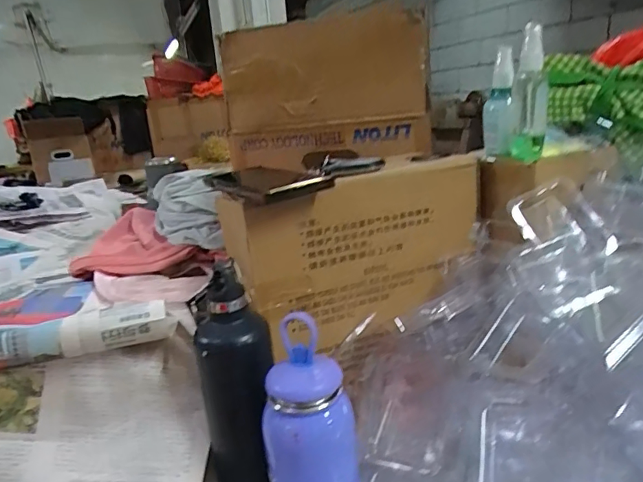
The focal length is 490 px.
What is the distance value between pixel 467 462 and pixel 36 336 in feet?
1.239

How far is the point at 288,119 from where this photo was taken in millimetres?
804

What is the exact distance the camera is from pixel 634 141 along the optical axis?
22.44 inches

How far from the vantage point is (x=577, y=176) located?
531 millimetres

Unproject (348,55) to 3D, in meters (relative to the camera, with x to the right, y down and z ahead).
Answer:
(0.041, -0.274, 0.731)

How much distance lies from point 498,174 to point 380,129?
0.252 meters

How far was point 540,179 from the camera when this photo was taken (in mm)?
527

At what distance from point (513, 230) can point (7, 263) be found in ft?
2.658

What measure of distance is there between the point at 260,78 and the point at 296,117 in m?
0.085

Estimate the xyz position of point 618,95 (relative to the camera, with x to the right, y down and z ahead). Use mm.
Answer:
(347, -170, 578)

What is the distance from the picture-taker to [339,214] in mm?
530

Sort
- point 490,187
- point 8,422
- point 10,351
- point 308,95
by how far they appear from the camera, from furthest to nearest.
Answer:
point 308,95
point 490,187
point 8,422
point 10,351

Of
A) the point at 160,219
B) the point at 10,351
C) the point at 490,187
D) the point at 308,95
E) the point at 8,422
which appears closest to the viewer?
the point at 10,351

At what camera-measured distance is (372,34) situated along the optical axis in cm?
72.6

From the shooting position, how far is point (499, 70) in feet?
1.905

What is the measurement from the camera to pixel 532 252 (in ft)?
1.598

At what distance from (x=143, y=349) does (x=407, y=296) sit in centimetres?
29.8

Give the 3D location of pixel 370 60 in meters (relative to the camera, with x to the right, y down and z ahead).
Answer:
(0.074, -0.272, 0.744)

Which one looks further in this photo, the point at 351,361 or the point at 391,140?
the point at 391,140

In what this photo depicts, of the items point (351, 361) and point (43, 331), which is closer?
point (43, 331)

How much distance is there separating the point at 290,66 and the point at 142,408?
0.518 meters

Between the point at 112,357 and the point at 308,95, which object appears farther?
the point at 308,95

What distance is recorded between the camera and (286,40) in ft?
2.374
